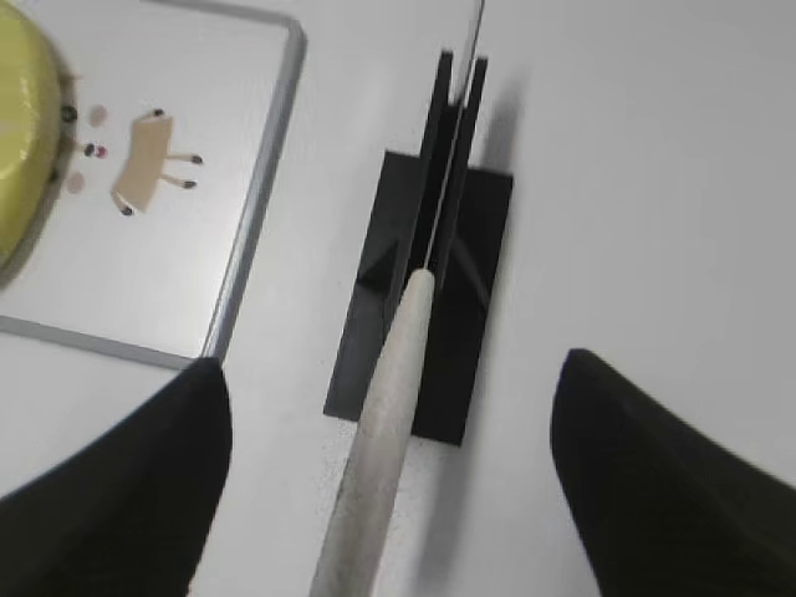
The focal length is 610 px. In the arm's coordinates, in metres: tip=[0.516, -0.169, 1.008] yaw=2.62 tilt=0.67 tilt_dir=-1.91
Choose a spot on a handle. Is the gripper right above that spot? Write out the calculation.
Handle: pixel (384, 411)
Going straight down, the gripper lands at: (443, 411)
Gap right in the picture ≈ -0.013 m
Gap up in the picture ≈ 0.000 m
Picture right, in the arm's axes = (cos(yaw), sin(yaw)) = (cos(2.62), sin(2.62)) = (-0.867, 0.498)
Picture up, in the arm's axes = (-sin(yaw), cos(yaw)) = (-0.498, -0.867)
Move = gap right × picture right + gap up × picture up = -0.013 × (-0.867, 0.498) + 0.000 × (-0.498, -0.867) = (0.011, -0.006) m
New position = tip + move = (0.516, -0.169) + (0.011, -0.006) = (0.527, -0.175) m
Length of the move = √(0.011² + (-0.006)²) = 0.013 m
Lined up (within 0.02 m)? 0.013 < 0.02, so yes
